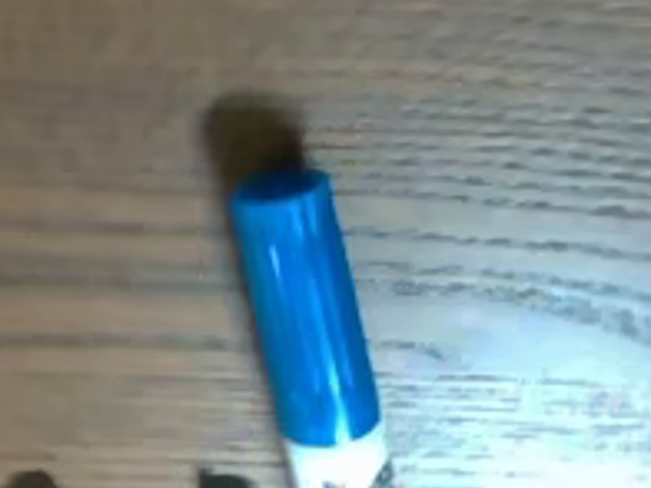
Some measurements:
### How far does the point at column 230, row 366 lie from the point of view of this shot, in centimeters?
17cm

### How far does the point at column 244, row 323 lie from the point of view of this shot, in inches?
7in

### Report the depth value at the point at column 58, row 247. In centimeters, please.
16cm

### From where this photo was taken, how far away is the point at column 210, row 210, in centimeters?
16cm

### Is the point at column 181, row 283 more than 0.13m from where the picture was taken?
Yes

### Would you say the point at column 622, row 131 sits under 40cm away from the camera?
Yes

